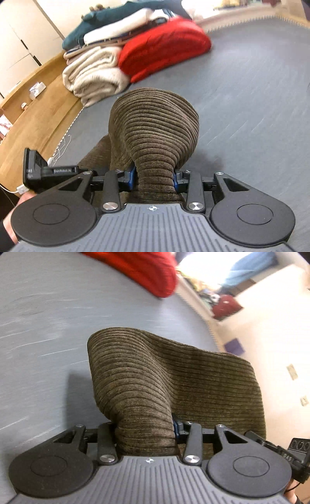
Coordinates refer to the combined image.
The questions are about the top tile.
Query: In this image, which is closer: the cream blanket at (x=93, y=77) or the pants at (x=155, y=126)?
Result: the pants
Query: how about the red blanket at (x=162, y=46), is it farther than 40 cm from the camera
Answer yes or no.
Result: yes
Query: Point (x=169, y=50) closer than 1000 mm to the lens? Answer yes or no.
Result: yes
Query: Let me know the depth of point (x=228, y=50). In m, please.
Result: about 0.640 m
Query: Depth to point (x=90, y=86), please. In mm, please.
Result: about 1054 mm
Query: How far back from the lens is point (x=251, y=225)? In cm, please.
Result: about 3.9 cm
